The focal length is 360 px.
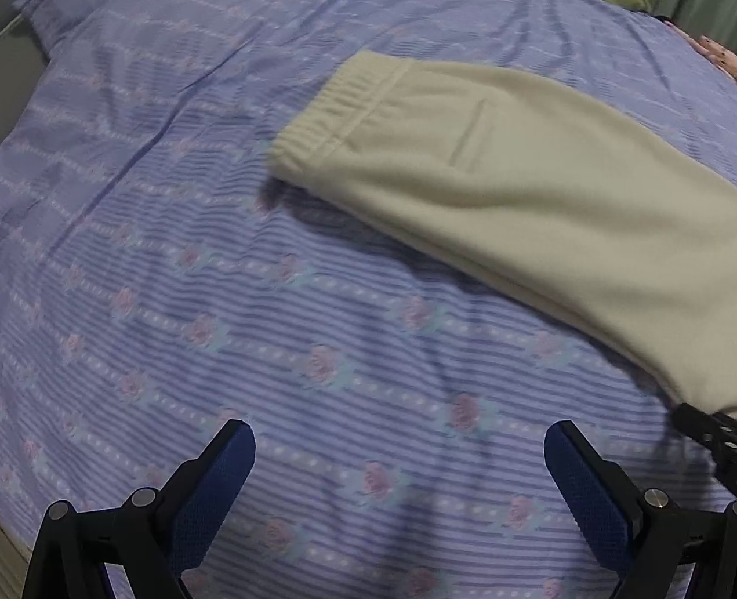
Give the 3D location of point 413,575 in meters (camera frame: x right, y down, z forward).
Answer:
(0.021, 0.147, 0.148)

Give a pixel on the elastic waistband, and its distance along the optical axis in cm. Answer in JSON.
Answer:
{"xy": [340, 108], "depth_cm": 22.2}

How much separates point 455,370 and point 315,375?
80mm

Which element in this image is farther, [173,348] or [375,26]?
[375,26]

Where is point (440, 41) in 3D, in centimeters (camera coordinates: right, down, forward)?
(7.2, -29.0, 31.6)

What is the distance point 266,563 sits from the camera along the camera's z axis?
0.494ft

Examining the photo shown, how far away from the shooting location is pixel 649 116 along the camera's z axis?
27.9 centimetres

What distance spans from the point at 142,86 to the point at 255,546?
1.463 ft

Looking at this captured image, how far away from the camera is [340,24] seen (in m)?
0.345

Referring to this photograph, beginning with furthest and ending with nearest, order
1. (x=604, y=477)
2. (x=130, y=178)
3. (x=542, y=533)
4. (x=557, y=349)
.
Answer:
(x=130, y=178)
(x=557, y=349)
(x=542, y=533)
(x=604, y=477)

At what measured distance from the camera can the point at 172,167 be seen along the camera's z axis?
0.276m

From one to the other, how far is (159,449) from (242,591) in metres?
0.098

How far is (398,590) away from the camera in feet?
0.473

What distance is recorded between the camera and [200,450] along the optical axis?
0.589 ft

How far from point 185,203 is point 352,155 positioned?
5.80 inches

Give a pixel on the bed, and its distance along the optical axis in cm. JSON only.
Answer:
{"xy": [229, 300], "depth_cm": 22.0}

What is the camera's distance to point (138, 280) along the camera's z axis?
0.232 m

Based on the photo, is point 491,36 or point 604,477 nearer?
point 604,477

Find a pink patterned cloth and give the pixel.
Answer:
[731, 60]

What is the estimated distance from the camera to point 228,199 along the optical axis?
25.4 cm
